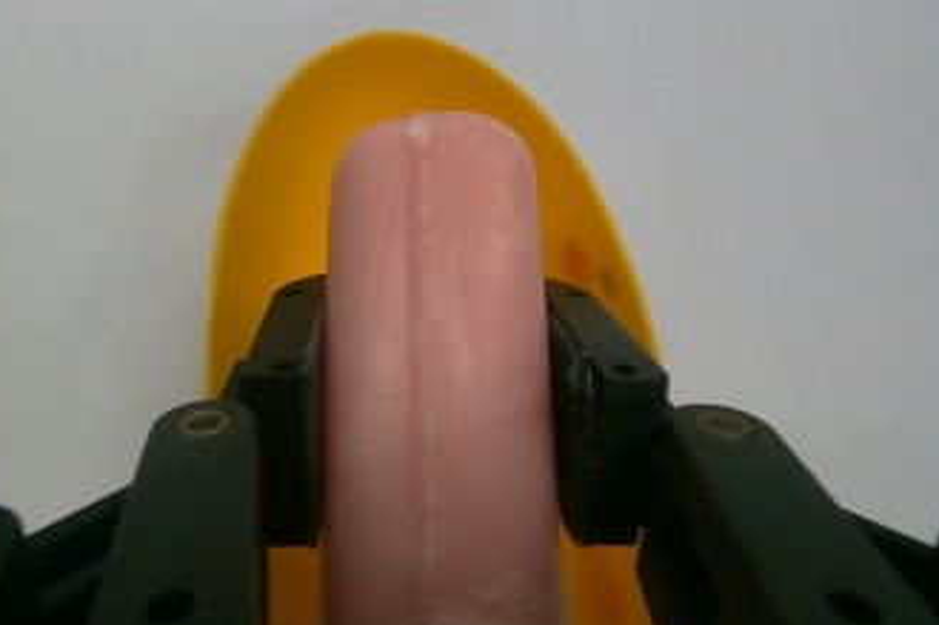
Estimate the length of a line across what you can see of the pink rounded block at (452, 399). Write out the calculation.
True size ≈ 3.1 cm
Edge pixels: (326, 399), (549, 399)
Size in pixels = 549 - 326 = 223 px
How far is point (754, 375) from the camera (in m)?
0.16
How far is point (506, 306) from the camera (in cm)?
8.5
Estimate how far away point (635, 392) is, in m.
0.07
